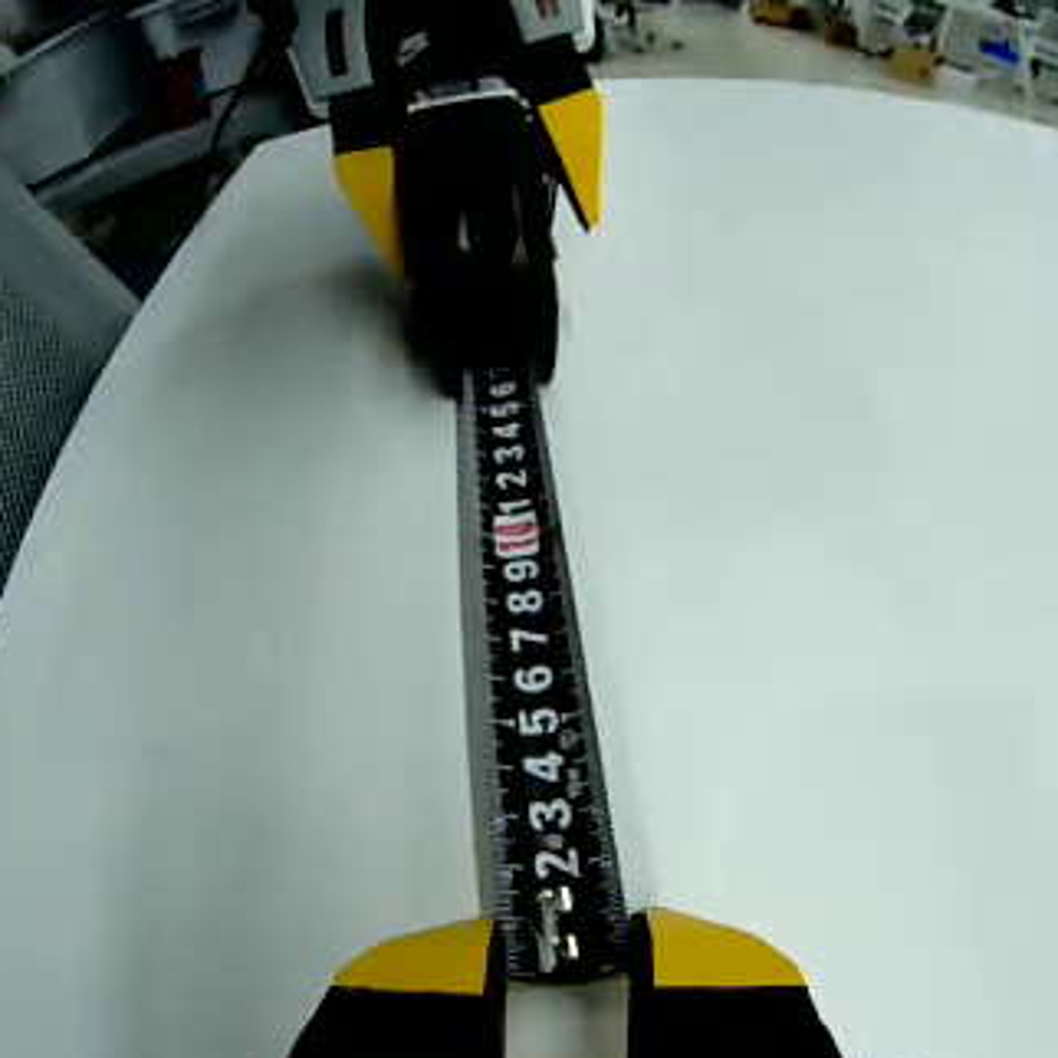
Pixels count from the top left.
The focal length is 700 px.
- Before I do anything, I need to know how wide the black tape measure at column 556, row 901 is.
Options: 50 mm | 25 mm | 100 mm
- 25 mm
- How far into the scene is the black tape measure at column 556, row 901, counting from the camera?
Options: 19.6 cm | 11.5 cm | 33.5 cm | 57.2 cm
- 11.5 cm
